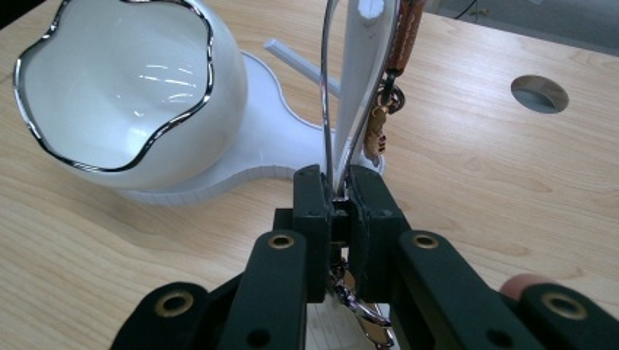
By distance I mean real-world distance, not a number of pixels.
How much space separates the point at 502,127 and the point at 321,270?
26.0cm

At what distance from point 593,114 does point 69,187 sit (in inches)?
17.52

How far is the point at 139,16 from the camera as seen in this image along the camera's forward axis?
0.21 metres

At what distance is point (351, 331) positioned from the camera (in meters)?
0.19

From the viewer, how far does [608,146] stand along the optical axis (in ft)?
0.85

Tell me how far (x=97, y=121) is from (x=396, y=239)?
0.786ft

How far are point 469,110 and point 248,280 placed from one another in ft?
0.93

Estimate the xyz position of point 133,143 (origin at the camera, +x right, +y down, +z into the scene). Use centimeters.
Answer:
(-13.6, -2.4, 24.5)

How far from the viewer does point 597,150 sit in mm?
258

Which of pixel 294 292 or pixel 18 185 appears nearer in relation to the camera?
pixel 294 292

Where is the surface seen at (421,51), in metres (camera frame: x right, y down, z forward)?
(0.115, -0.126, 0.325)

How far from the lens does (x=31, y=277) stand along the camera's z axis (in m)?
0.21

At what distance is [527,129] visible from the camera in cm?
27.1

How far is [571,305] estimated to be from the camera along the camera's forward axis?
0.183ft

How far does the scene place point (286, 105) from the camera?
26.8 cm

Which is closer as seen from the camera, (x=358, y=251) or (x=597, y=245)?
(x=358, y=251)

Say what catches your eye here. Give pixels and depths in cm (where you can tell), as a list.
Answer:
- thin chain (324, 94)
- white bowl (124, 88): 24.2 cm

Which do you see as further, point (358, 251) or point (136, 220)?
point (136, 220)
